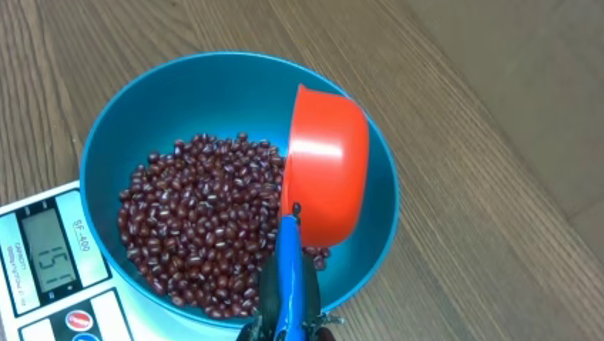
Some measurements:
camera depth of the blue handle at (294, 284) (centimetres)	9.3
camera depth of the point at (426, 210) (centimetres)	38.8
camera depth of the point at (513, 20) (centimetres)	42.0
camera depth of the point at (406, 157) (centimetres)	41.3
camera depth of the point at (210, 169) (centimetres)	29.9
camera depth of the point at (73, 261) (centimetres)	28.0
